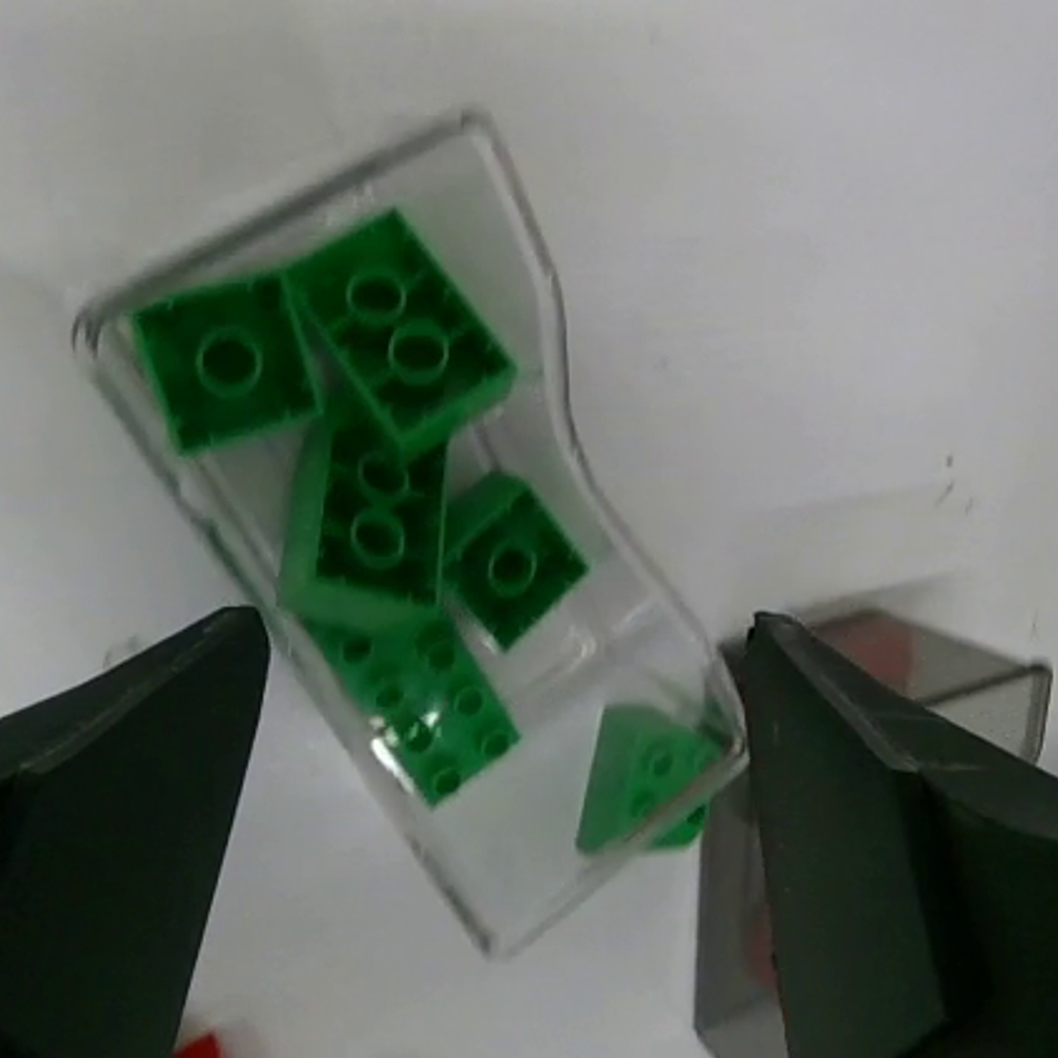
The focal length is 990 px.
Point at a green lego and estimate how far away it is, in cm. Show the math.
Pixel: (419, 359)
Opposite edges: (333, 241), (465, 422)
Size in pixels = √((465 − 333)² + (422 − 241)²) = 224 px
True size ≈ 4.7 cm
Depth = focal length × true size ÷ size in pixels = 990 × 4.7 ÷ 224 = 20.8 cm
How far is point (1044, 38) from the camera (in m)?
0.307
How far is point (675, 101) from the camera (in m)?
0.256
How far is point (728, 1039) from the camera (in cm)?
35.1
